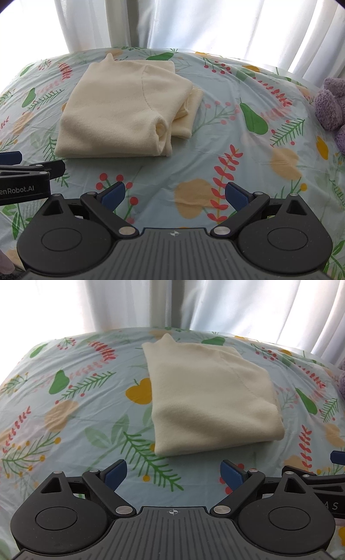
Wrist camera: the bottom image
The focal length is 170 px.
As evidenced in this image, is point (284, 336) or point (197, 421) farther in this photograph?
point (284, 336)

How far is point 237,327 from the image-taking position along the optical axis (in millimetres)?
478

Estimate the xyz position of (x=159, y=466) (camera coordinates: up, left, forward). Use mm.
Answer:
(-64, 18, 221)

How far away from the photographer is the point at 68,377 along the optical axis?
0.327 metres

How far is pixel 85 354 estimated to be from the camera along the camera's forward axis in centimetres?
37.3

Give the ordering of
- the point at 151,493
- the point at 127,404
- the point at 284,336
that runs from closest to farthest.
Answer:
the point at 151,493, the point at 127,404, the point at 284,336

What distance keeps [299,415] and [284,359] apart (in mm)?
210

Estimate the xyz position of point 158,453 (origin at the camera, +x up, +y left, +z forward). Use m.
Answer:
(-0.043, 0.018, 0.212)

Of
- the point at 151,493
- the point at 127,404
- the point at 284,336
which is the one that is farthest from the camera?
the point at 284,336

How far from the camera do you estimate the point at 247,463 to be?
0.222 metres

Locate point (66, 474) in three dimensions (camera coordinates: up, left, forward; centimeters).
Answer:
(-8.2, 16.0, 20.4)

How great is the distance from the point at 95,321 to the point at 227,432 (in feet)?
1.695

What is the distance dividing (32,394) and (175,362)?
355 mm

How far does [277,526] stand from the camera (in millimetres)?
44

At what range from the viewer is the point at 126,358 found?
0.362 meters

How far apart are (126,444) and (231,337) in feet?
1.417

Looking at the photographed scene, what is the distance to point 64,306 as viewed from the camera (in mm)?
366

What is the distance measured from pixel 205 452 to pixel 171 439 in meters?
0.058

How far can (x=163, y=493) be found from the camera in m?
0.200

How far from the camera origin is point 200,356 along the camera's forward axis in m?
0.315

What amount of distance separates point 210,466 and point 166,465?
6.1 cm

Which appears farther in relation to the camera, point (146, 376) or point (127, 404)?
point (146, 376)

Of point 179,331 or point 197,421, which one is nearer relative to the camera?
point 197,421
